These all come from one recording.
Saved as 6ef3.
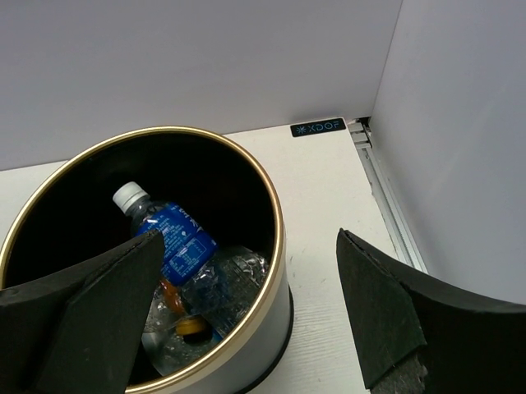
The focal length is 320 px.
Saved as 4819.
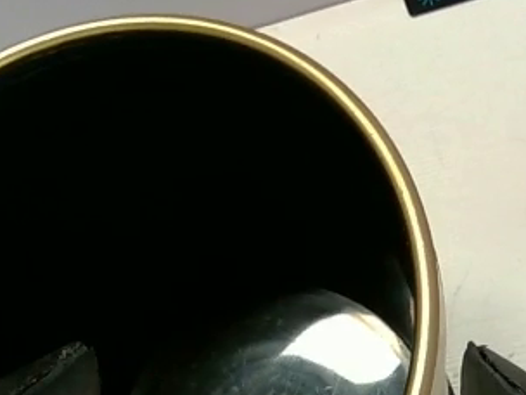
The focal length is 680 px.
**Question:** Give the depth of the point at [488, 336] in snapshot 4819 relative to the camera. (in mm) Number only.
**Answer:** 436

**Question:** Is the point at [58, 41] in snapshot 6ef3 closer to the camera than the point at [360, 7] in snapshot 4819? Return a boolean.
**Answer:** true

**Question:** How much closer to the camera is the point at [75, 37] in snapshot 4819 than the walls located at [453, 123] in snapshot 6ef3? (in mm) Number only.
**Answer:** 155

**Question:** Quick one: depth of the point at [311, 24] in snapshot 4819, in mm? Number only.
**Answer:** 600

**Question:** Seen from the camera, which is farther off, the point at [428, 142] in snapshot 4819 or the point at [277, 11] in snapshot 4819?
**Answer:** point at [277, 11] in snapshot 4819

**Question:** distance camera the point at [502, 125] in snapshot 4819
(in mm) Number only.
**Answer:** 511

